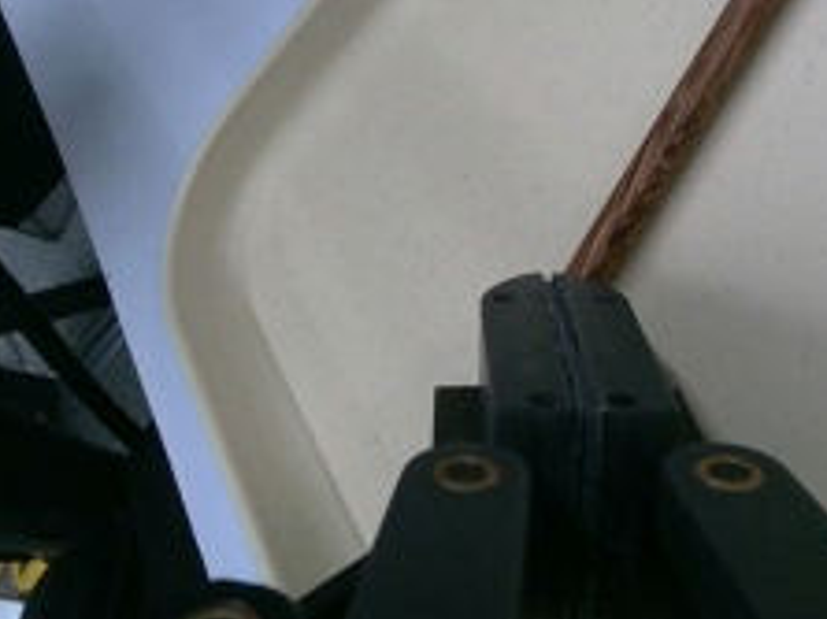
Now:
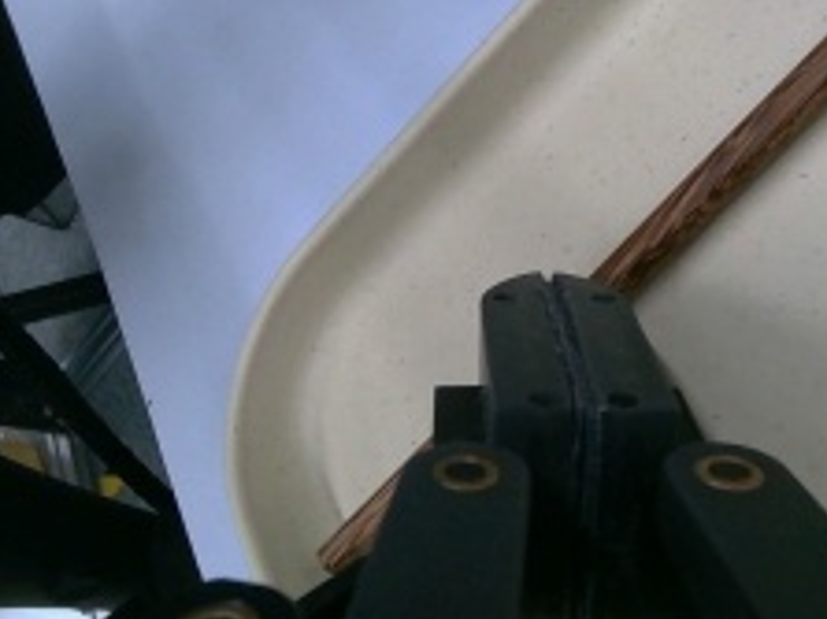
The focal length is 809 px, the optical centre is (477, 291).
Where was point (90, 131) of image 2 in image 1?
[64, 71]
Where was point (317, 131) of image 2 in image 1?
[253, 42]
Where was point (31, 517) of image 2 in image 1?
[16, 458]
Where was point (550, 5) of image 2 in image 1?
out of view
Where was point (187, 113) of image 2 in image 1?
[147, 43]
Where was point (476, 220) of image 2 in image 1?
[375, 91]
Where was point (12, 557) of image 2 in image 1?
out of view
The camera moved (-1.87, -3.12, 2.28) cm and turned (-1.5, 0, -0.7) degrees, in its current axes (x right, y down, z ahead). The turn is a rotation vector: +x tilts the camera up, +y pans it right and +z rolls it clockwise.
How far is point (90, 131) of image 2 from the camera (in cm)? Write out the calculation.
Same point in image 1: (64, 71)
Lens distortion: small
Without the rotation = (64, 71) rotated by (1.5, 0, 0.7) degrees = (64, 43)
Disparity in y = 43 − 131 = -88 px
Pixels from centre = 43 − 291 = -248 px
Depth = (focal length × move down − pixels from centre × move ahead) / disparity = (809 × (-3.12) − (-248) × 2.28) / (-88) = (-2524.08 − (-565.44)) / (-88) = -1958.64 / (-88) = 22.3 cm
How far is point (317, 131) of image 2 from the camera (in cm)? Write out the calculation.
Same point in image 1: (253, 42)
Lens distortion: small
Without the rotation = (253, 42) rotated by (1.5, 0, 0.7) degrees = (254, 16)
Disparity in y = 16 − 131 = -115 px
Pixels from centre = 16 − 291 = -275 px
Depth = (focal length × move down − pixels from centre × move ahead) / disparity = (809 × (-3.12) − (-275) × 2.28) / (-115) = (-2524.08 − (-627)) / (-115) = -1897.08 / (-115) = 16.5 cm
